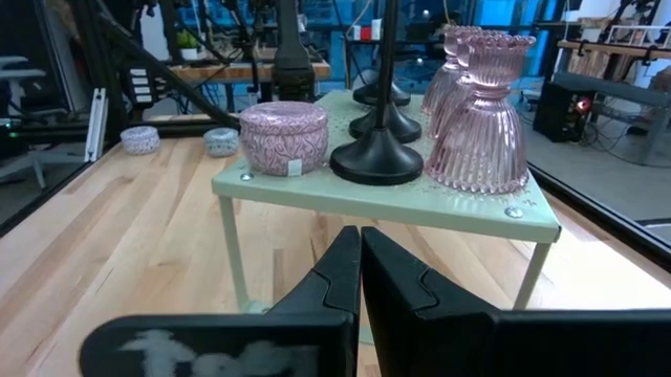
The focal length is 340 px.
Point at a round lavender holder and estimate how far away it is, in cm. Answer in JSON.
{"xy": [285, 131], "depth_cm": 21.7}
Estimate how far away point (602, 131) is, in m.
3.06
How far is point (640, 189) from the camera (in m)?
2.31
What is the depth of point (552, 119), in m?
3.14
